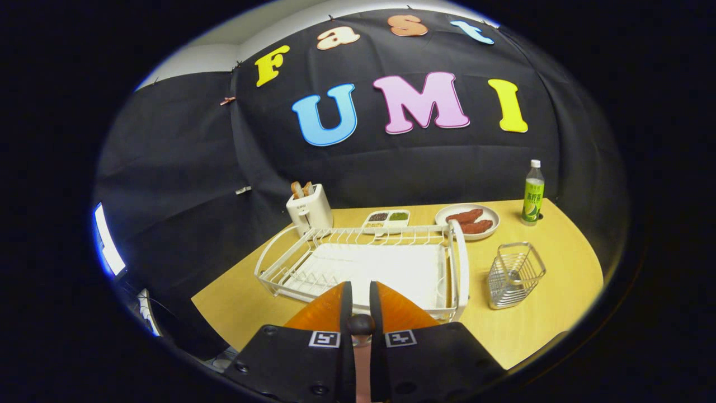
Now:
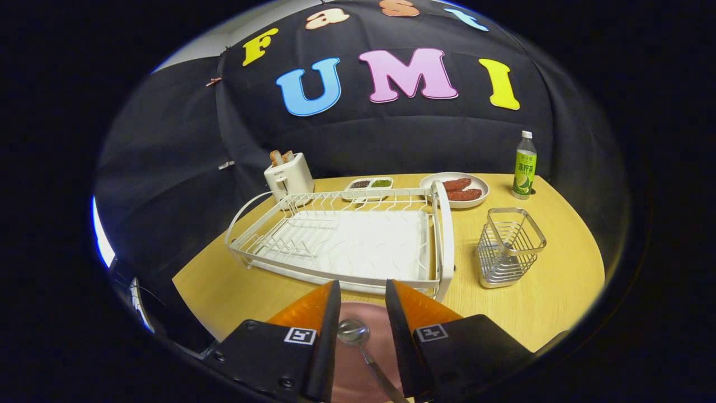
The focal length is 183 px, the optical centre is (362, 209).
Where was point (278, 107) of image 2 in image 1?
[294, 134]
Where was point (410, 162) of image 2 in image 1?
[424, 191]
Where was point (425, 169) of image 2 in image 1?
[439, 200]
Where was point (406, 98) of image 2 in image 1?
[421, 128]
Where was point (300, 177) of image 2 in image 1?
[321, 209]
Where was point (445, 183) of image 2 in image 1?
[459, 216]
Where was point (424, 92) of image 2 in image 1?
[437, 121]
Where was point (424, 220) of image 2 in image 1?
[441, 253]
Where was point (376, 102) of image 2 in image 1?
[391, 133]
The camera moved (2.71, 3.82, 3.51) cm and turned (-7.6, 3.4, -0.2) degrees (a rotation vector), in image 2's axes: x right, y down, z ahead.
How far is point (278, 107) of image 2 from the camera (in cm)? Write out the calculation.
Match in image 1: (294, 134)
Lens distortion: too large to triangulate
Depth by eye ~ 65.8 cm
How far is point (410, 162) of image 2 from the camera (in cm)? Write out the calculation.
Match in image 1: (424, 191)
Lens distortion: too large to triangulate
Depth by eye ~ 70.4 cm
